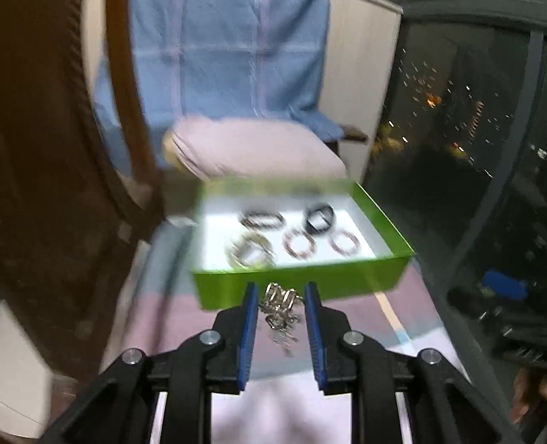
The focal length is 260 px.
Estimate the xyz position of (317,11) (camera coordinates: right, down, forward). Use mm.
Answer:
(174, -878, 801)

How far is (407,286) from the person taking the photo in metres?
0.349

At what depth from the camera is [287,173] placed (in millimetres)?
473

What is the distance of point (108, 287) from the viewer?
199 mm

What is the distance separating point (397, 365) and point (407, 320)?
0.293 metres

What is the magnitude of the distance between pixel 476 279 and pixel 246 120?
90.6 cm

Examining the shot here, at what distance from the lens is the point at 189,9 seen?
71.2 cm

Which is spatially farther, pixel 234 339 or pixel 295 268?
pixel 295 268

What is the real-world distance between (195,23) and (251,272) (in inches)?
39.29

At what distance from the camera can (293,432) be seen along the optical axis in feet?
0.607

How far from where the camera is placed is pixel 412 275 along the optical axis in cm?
36.7

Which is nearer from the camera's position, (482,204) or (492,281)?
(492,281)

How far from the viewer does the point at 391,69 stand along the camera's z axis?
3.326 feet

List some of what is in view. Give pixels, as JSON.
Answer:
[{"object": "silver chain bracelet", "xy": [280, 307]}, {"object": "green box", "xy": [301, 280]}]

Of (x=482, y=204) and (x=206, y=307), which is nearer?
(x=206, y=307)

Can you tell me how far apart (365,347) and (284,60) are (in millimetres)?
1099

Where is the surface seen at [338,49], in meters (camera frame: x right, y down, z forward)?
(0.281, -0.766, 0.935)

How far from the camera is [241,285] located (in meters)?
0.281
